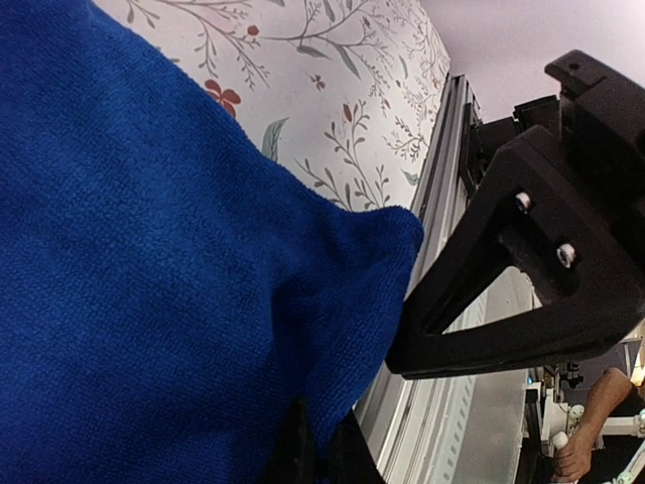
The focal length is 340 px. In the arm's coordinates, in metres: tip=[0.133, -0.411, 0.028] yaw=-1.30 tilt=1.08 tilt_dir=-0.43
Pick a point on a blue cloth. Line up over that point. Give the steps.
Blue cloth: pixel (186, 291)
Where the gripper would land: (285, 404)
Gap right in the picture ≈ -0.040 m
Gap up in the picture ≈ 0.033 m
Picture right, in the arm's axes = (cos(yaw), sin(yaw)) = (cos(-1.30), sin(-1.30)) = (0.267, -0.964)
Picture up, in the arm's axes = (-sin(yaw), cos(yaw)) = (0.964, 0.267)
Move = gap right * picture right + gap up * picture up = -0.040 * (0.267, -0.964) + 0.033 * (0.964, 0.267) = (0.021, 0.047) m
Goal = tip + move = (0.133, -0.411) + (0.021, 0.047) = (0.154, -0.364) m
Distance to move = sqrt(0.021^2 + 0.047^2) = 0.051 m
Lined up before the move (within 0.02 m)? 0.051 >= 0.02, so no
